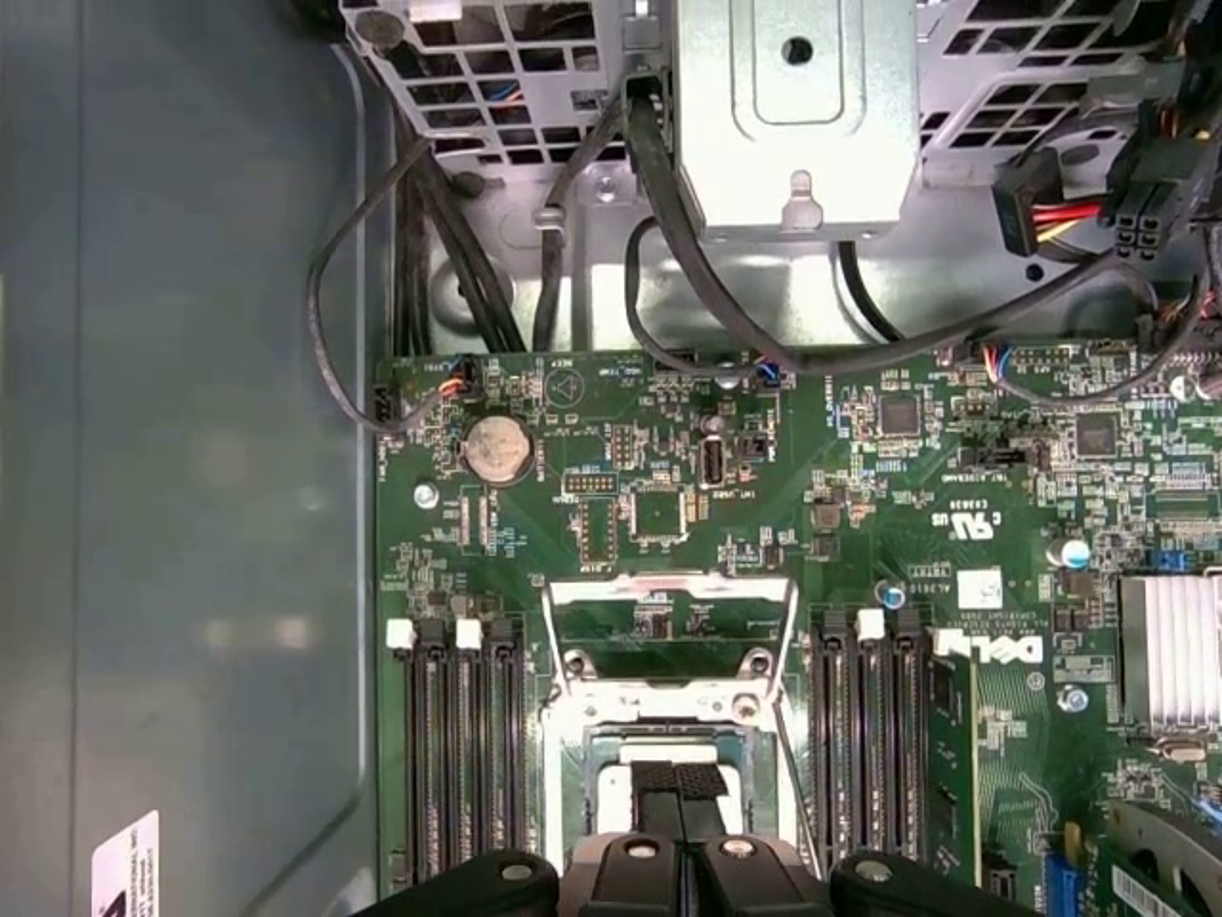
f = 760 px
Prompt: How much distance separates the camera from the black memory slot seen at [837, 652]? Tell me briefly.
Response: About 21.5 centimetres.

